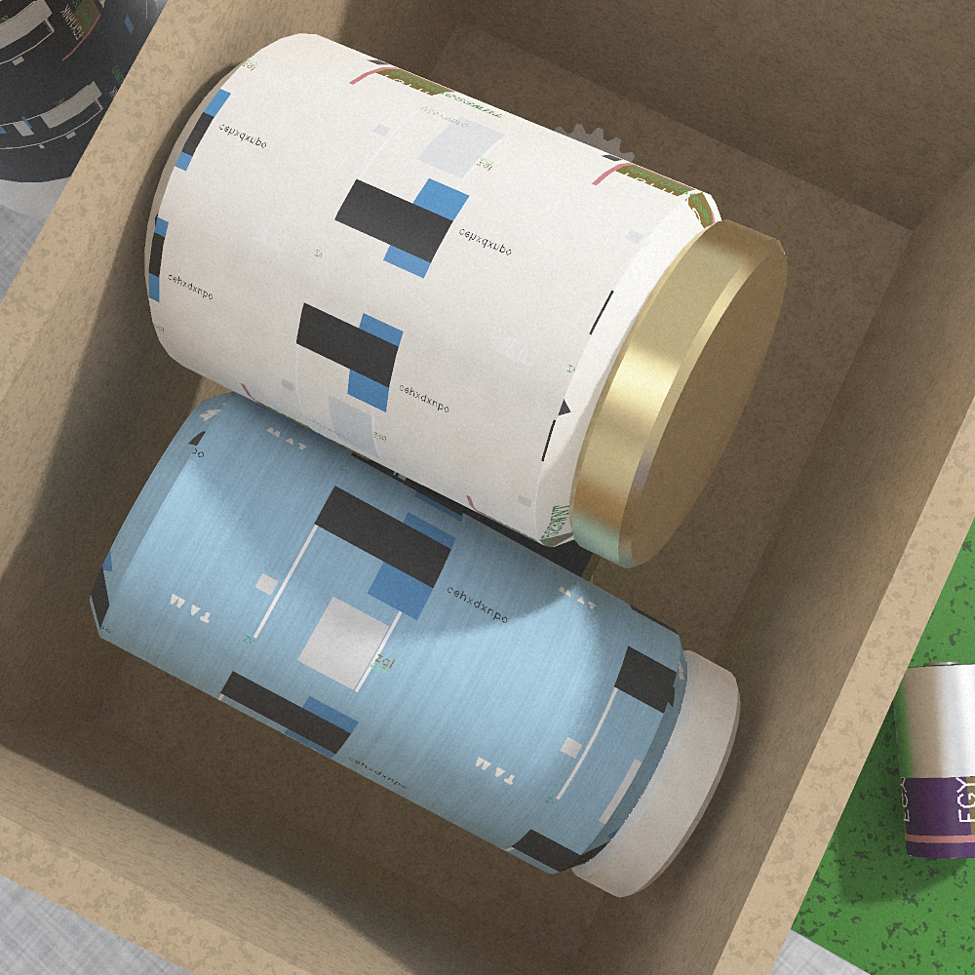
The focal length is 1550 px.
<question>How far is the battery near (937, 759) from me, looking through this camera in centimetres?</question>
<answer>~49.5 cm</answer>
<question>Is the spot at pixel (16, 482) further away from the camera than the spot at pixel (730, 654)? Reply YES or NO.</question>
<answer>NO</answer>
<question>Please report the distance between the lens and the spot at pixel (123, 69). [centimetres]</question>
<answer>~48.0 cm</answer>
